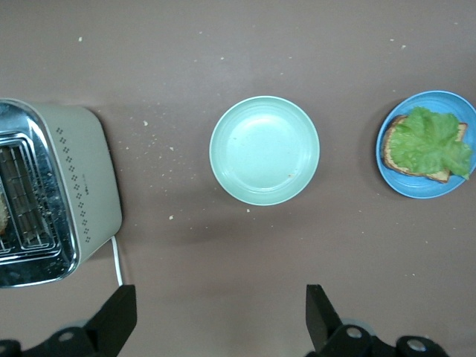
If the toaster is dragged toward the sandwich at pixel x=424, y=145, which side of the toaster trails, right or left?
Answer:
left
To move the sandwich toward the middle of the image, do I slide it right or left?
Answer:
left
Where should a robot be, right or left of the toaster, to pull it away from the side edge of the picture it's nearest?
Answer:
right
